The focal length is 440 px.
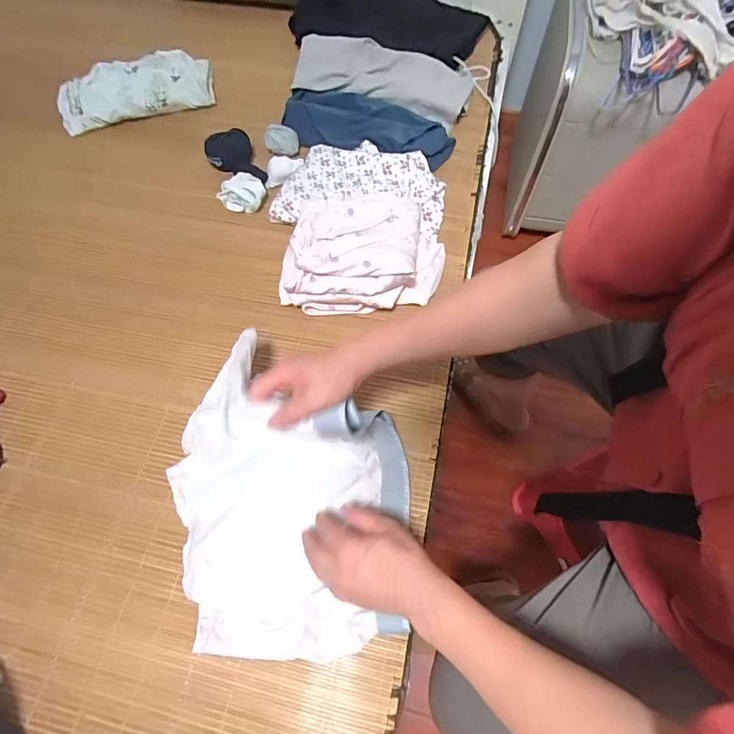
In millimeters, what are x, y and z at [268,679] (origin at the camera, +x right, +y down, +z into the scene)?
(-104, 328, 457)

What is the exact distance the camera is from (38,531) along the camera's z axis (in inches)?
20.93

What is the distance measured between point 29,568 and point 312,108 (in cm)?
81.3

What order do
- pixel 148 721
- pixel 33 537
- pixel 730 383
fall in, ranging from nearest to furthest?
pixel 730 383, pixel 148 721, pixel 33 537

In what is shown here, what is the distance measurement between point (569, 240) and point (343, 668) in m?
0.470

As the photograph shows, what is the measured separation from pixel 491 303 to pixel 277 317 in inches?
14.58

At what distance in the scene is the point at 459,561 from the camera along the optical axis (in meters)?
0.839

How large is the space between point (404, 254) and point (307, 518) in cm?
36.9

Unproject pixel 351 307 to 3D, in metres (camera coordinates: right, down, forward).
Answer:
(-0.022, -0.088, 0.642)

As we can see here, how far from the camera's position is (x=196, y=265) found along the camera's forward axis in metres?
0.701

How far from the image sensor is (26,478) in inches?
22.05

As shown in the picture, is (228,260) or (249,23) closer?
(228,260)

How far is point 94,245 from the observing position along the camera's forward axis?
0.724 meters

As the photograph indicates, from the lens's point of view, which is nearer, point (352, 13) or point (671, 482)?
point (671, 482)

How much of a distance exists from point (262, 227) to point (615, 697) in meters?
0.721

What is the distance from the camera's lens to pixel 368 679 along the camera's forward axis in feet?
1.496

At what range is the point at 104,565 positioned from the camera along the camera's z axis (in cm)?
51.0

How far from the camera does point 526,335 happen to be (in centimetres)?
38.8

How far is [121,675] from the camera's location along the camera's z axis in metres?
0.461

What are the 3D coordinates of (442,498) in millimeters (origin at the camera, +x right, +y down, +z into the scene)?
(157, 273, 901)

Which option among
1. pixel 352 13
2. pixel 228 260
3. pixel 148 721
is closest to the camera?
pixel 148 721

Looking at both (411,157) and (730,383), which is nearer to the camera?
(730,383)

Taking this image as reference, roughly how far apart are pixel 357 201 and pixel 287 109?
0.280m
